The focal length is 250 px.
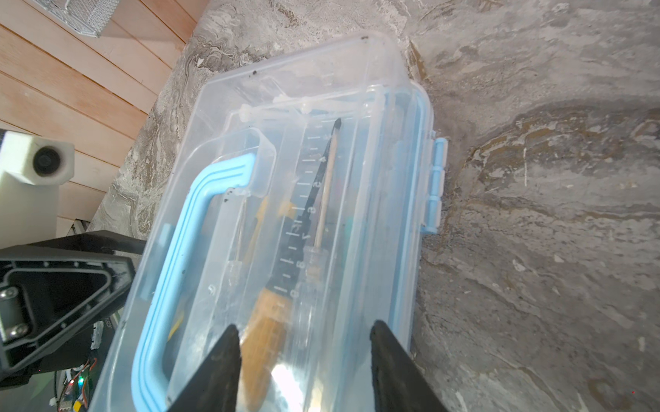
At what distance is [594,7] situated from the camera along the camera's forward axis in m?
0.198

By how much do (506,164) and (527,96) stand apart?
5.1 centimetres

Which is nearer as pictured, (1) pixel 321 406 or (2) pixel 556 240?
(1) pixel 321 406

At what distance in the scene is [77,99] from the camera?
0.450 metres

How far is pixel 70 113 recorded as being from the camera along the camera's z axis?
44.8 cm

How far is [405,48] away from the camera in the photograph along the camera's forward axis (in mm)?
256

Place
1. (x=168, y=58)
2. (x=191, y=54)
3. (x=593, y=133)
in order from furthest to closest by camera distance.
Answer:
(x=168, y=58)
(x=191, y=54)
(x=593, y=133)

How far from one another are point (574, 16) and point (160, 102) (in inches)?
23.70

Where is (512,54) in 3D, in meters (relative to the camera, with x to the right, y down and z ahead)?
(0.141, -0.112, 0.212)

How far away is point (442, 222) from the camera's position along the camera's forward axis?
20.0 centimetres

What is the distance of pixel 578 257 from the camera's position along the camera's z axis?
16.6 centimetres

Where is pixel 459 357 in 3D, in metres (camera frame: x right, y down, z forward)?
(0.080, 0.089, 0.175)

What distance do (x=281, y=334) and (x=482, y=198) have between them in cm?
16.1

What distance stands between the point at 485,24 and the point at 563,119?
102 millimetres

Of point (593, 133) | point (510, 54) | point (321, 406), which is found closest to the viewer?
point (321, 406)

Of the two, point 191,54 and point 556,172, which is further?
point 191,54

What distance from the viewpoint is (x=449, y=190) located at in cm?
20.4

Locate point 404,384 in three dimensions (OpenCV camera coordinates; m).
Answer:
(0.019, 0.044, 0.071)

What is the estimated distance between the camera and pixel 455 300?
184mm

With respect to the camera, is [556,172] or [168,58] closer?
[556,172]

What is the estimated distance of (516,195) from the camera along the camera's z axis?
18.6cm

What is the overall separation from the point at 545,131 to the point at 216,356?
231mm

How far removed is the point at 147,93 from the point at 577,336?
0.754m
